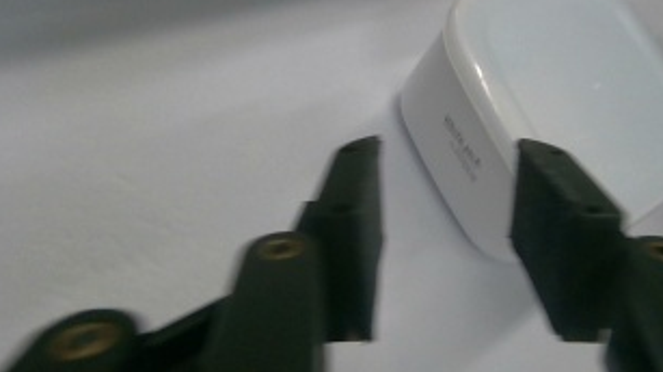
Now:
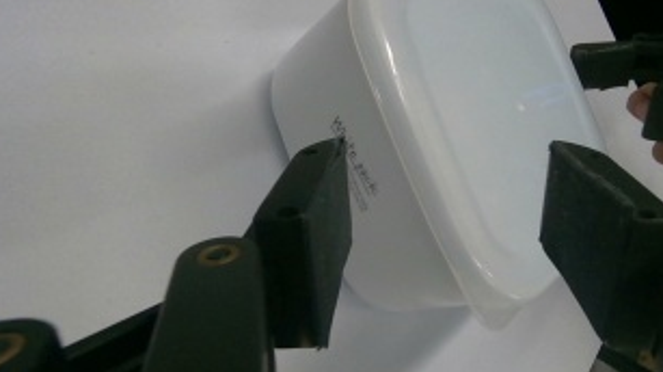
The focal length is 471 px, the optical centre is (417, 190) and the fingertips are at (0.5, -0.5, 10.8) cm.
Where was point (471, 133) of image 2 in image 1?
[548, 113]
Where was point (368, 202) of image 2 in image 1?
[475, 174]
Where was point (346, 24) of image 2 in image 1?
[444, 50]
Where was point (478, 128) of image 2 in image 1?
[553, 110]
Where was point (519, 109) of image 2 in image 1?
[596, 87]
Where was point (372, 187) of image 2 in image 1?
[477, 162]
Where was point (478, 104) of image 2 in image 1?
[553, 92]
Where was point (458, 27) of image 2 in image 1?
[533, 34]
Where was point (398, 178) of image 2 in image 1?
[494, 154]
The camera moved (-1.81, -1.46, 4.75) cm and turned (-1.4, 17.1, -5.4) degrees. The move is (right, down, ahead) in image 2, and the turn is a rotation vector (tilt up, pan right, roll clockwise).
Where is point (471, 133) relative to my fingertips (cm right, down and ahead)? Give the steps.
In image 1: (548, 113)
Lens distortion: small
Without the rotation = (548, 113) rotated by (1.4, -17.1, 5.4) degrees = (412, 110)
Parallax in x = 412 − 471 = -59 px
Pixels from centre = 412 − 417 = -5 px
Depth = (focal length × move right − pixels from centre × move ahead) / parallax = (471 × (-1.81) − (-5) × 4.75) / (-59) = (-852.51 − (-23.75)) / (-59) = -828.76 / (-59) = 14.0 cm
Right of the camera = (x − centre x) × depth / focal length = (471 − 417) × 14.0 / 471 = 1.6 cm
Down from the camera = (y − centre y) × depth / focal length = (133 − 190) × 14.0 / 471 = -1.7 cm
From the fingertips = (right, down, depth) − fingertips = (1.6, -1.7, 14.0) − (0.5, -0.5, 10.8) = (1.1, -1.2, 3.2) cm
Between the fingers? no
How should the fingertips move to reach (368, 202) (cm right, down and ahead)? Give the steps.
In image 1: (475, 174)
Lens distortion: small
Without the rotation = (475, 174) rotated by (1.4, -17.1, 5.4) degrees = (335, 161)
Parallax in y = 161 − 202 = -41 px
Pixels from centre = 161 − 190 = -29 px
Depth = (focal length × move down − pixels from centre × move ahead) / parallax = (471 × (-1.46) − (-29) × 4.75) / (-41) = (-687.66 − (-137.75)) / (-41) = -549.91 / (-41) = 13.4 cm
Right of the camera = (x − centre x) × depth / focal length = (368 − 417) × 13.4 / 471 = -1.4 cm
Down from the camera = (y − centre y) × depth / focal length = (202 − 190) × 13.4 / 471 = 0.3 cm
From the fingertips = (right, down, depth) − fingertips = (-1.4, 0.3, 13.4) − (0.5, -0.5, 10.8) = (-1.9, 0.8, 2.6) cm
Between the fingers? no
